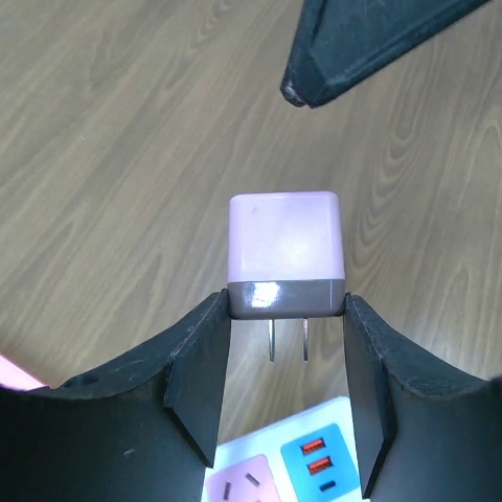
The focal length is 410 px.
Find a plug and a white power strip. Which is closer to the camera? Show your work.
Plug: at (286, 246), depth ≈ 14.1 cm
White power strip: at (263, 443), depth ≈ 21.8 cm
Comparison: 14.1 < 21.8
Closer: plug
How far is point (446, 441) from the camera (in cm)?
5.1
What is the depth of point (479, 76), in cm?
39.8
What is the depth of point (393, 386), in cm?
6.8
